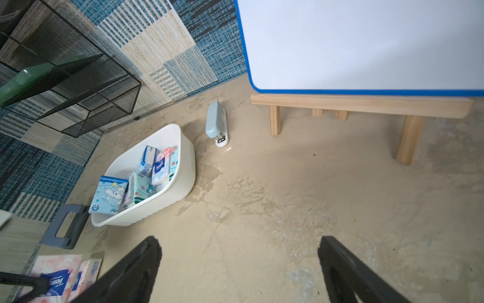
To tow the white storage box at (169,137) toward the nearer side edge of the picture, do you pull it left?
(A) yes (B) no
(A) yes
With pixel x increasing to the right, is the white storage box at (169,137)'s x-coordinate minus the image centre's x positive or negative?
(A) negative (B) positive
(A) negative
